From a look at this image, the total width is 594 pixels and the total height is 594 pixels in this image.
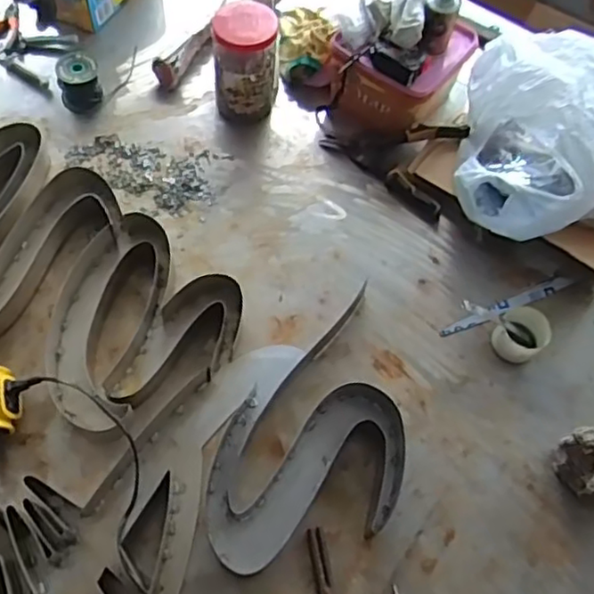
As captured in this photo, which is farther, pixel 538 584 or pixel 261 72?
pixel 261 72

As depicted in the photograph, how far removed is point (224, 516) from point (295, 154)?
59.5cm

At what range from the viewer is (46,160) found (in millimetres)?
1019

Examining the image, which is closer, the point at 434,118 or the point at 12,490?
the point at 12,490

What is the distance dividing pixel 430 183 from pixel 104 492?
2.172 feet

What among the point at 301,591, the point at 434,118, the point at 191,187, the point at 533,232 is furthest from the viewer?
the point at 434,118

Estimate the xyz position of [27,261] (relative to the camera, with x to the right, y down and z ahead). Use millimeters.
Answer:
(-398, -53, 927)

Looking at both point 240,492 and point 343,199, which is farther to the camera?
point 343,199

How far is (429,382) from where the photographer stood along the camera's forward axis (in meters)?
0.907

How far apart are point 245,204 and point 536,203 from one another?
43.5 centimetres

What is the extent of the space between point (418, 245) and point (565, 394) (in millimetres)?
303

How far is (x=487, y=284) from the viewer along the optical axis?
3.339ft

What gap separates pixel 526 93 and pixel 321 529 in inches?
25.70

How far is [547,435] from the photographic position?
87.8cm

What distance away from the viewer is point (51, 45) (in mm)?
1158

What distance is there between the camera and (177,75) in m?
1.096

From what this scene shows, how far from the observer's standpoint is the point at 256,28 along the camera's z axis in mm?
975

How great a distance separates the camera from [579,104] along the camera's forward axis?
35.47 inches

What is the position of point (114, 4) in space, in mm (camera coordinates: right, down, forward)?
(-344, -550, 1187)

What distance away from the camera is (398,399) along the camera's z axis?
34.68 inches

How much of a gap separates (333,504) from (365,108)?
64.5 cm

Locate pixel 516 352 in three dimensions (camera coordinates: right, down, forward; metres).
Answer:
(0.307, 0.077, 0.914)

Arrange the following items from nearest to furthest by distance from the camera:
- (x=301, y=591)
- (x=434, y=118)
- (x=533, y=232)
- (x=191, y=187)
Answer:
(x=301, y=591), (x=533, y=232), (x=191, y=187), (x=434, y=118)
